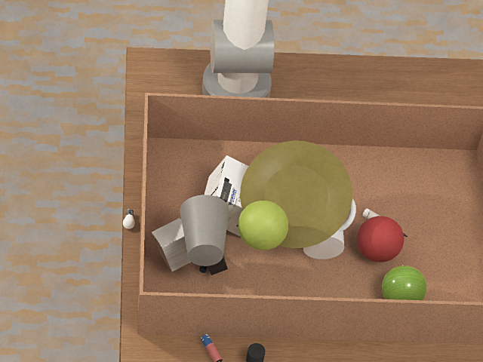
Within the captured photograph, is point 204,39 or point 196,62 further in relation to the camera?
point 204,39

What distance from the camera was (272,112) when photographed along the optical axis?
2.528 metres

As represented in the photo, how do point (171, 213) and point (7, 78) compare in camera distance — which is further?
point (7, 78)

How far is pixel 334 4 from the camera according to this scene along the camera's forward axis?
3766 millimetres

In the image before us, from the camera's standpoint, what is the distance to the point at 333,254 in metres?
2.448

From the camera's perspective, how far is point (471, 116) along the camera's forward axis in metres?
2.546

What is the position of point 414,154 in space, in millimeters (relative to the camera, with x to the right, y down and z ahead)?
(307, -47, 2608)

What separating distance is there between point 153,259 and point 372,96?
54.0cm

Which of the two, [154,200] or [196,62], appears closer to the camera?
[154,200]

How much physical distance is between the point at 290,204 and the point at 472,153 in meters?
0.397

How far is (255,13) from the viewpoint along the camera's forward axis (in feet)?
8.073

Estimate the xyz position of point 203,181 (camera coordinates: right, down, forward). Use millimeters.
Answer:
(-66, 1, 2533)

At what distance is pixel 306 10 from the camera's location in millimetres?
3746

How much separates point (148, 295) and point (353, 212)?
0.385 m

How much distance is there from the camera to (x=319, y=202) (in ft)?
7.922

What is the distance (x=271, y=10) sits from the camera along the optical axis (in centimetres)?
373.6

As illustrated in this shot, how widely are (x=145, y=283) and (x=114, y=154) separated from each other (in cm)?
105.6
